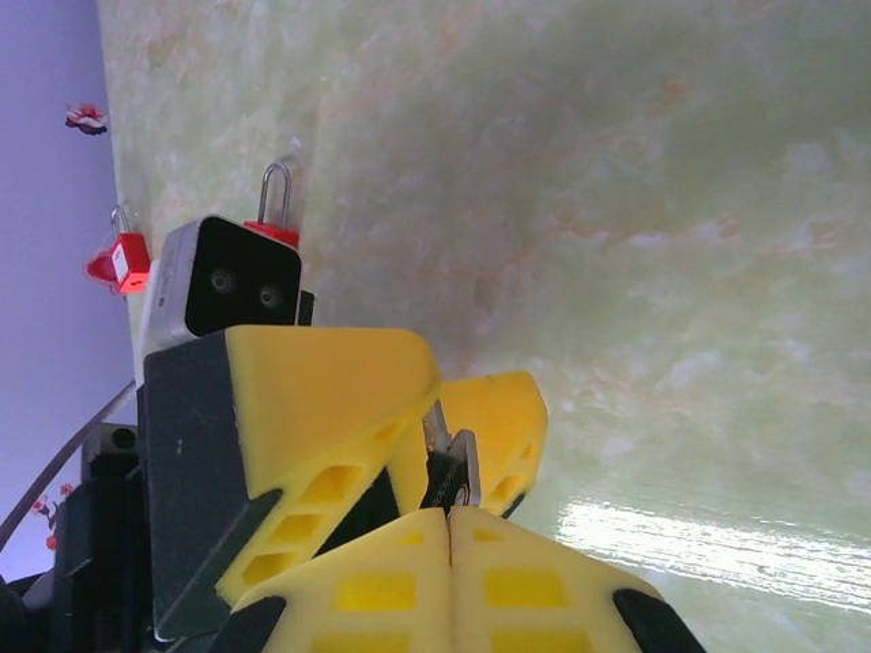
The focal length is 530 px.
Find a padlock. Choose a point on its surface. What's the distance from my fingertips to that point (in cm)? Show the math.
Where the fingertips would meet: pixel (449, 535), depth: about 9.3 cm
Padlock: pixel (131, 261), depth: about 50.0 cm
Forward = object depth - fingertip depth = 50.0 - 9.3 = 40.7 cm
Right of the fingertips: about -29.5 cm
Down from the fingertips: about -9.9 cm
Total distance = sqrt(forward^2 + right^2 + down^2) = sqrt(40.7^2 + (-29.5)^2 + (-9.9)^2) = 51.2 cm
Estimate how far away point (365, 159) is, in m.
0.317
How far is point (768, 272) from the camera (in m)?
0.192
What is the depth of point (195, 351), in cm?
10.5
